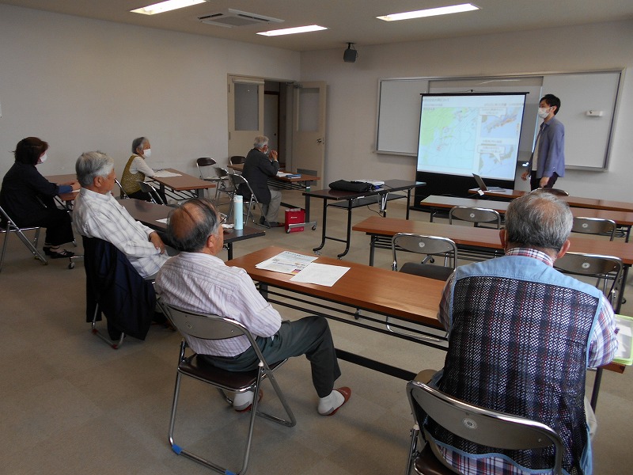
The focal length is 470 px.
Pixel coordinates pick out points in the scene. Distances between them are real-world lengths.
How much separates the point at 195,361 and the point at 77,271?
292cm

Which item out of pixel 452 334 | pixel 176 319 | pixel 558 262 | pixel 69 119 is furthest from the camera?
pixel 69 119

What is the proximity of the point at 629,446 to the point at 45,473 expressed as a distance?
2.47 metres

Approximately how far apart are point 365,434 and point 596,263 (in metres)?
1.56

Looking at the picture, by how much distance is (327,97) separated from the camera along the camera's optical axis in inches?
355

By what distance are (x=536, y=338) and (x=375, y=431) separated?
1.21 meters

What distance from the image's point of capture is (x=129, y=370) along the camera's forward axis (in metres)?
2.67

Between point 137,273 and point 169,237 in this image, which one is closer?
point 169,237

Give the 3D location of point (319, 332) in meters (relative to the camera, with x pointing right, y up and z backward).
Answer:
(0.01, -0.41, -2.06)

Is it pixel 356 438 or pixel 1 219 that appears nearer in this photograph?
pixel 356 438

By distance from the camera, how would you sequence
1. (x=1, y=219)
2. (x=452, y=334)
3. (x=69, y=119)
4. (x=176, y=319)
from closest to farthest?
(x=452, y=334)
(x=176, y=319)
(x=1, y=219)
(x=69, y=119)

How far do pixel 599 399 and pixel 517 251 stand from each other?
1.66 metres

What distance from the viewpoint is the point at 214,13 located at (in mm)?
6012

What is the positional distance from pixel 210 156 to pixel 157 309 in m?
5.58

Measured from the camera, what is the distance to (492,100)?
6855 mm

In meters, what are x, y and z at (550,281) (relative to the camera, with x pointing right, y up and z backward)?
(0.59, -0.11, -1.19)

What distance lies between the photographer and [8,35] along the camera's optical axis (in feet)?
19.2

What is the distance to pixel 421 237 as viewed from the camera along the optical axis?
113 inches

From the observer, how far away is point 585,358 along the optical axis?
3.97 feet

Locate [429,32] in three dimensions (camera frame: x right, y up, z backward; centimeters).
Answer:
(165, 300, -692)

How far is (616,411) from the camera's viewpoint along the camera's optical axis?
2363 millimetres

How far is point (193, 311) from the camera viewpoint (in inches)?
65.6

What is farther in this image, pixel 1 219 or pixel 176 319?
pixel 1 219
